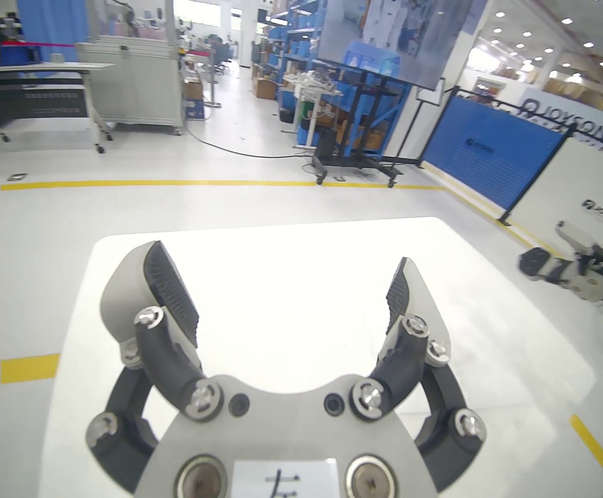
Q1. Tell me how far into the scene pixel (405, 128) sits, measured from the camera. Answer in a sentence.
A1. The distance between the lens and pixel (405, 128) is 2.84 meters.

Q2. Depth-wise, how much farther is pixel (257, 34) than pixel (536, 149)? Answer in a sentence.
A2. The distance from the camera to pixel (257, 34) exceeds that to pixel (536, 149) by 3.78 meters.

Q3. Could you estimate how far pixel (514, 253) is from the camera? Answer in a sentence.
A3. The range from the camera to pixel (514, 253) is 2.04 meters.

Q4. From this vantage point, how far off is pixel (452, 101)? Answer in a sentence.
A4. In this image, the depth of pixel (452, 101) is roughly 2.71 meters.

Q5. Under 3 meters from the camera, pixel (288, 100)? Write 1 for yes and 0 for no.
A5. 0

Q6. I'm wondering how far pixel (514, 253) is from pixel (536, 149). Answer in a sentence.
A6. In the real scene, pixel (536, 149) and pixel (514, 253) are separated by 1.10 meters, point to point.

